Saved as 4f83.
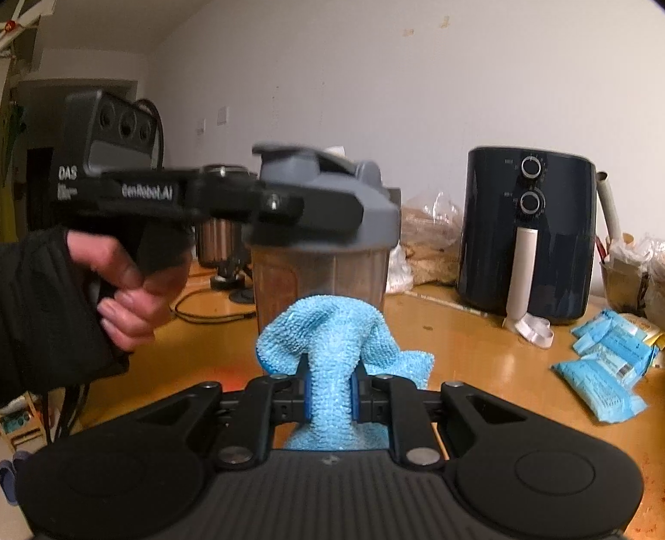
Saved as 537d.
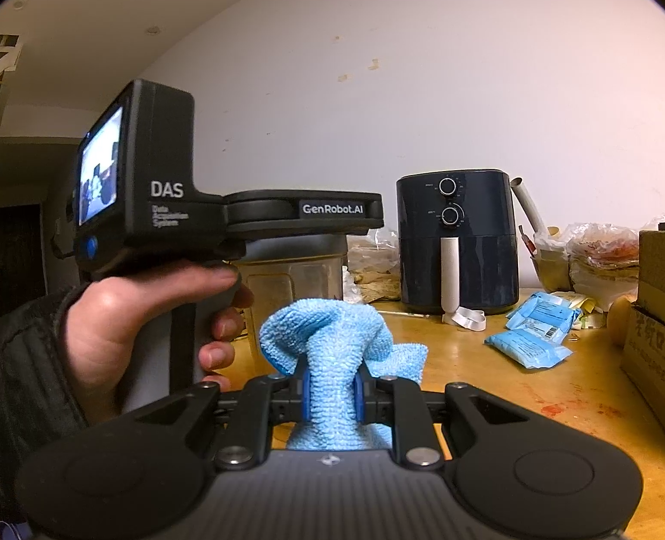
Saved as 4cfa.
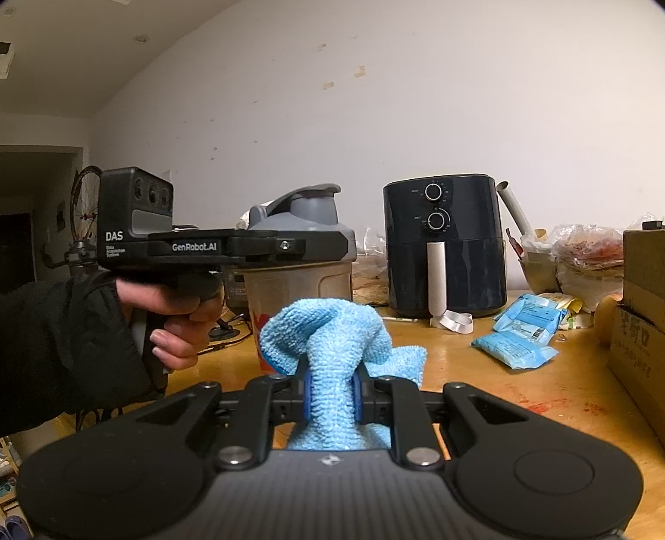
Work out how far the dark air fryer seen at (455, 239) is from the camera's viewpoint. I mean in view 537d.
Maybe 0.53 m.
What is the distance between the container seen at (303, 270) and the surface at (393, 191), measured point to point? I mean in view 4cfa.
Best guess: 0.49 m.
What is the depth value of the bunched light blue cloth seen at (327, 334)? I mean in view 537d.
The bunched light blue cloth seen at (327, 334) sits about 0.12 m away.
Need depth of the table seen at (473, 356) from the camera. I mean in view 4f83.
About 0.36 m from the camera.
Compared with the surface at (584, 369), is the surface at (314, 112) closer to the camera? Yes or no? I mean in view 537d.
no
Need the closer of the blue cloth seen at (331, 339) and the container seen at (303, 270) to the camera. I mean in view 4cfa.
The blue cloth is the nearer one.
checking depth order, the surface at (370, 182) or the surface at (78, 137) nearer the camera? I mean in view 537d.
Pretty sure it's the surface at (370, 182).
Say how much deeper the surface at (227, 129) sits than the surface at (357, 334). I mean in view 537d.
It's 1.28 m farther away.
